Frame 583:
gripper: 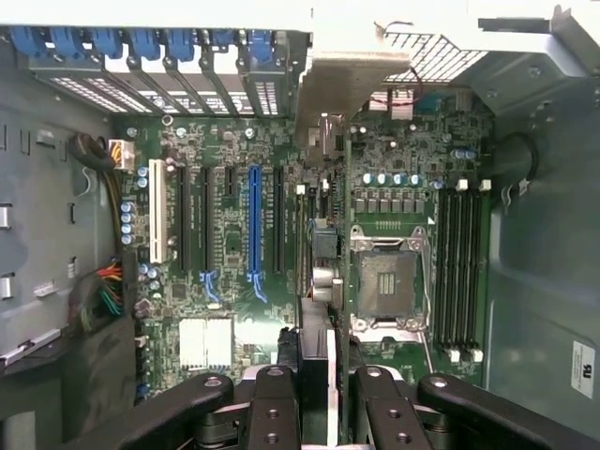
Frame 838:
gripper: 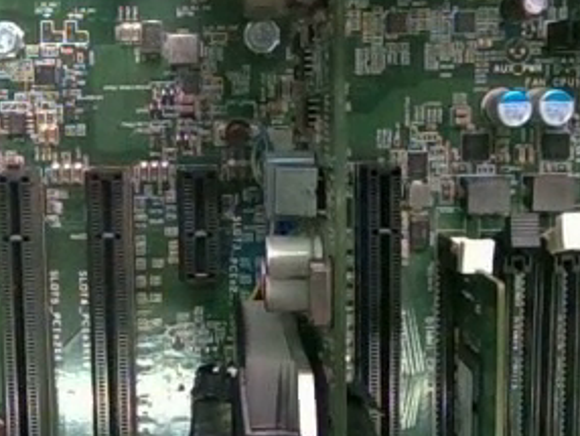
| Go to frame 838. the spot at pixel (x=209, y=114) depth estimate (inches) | 7.2 |
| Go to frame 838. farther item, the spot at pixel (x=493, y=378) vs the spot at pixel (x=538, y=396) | spot at pixel (x=538, y=396) |
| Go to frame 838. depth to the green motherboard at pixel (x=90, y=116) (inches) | 7.1 |
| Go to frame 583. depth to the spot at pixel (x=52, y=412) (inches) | 8.2 |
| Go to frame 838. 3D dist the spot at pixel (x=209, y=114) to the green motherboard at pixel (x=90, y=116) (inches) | 1.1 |
